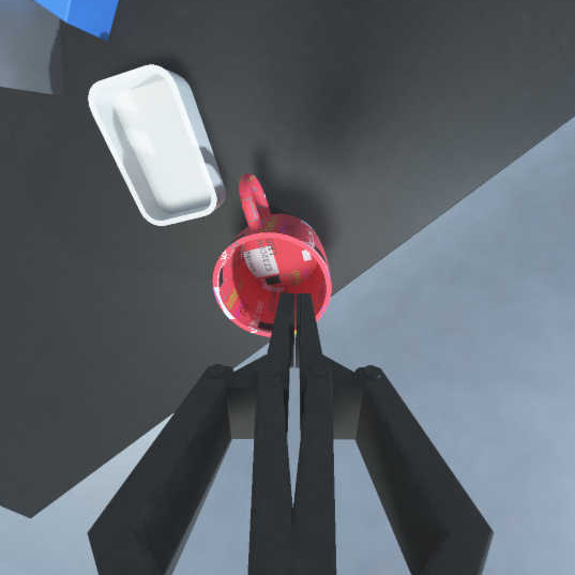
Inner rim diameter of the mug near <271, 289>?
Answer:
roughly 85 millimetres
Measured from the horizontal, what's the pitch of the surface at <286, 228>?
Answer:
roughly 89°
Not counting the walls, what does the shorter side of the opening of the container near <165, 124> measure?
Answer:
roughly 61 millimetres
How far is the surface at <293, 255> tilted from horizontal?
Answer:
roughly 0°
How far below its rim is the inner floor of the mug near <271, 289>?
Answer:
roughly 72 millimetres
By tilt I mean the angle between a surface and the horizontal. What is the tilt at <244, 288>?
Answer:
roughly 85°
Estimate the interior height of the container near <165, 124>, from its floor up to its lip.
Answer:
roughly 24 millimetres
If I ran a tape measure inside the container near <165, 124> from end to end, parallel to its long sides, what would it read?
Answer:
roughly 100 millimetres
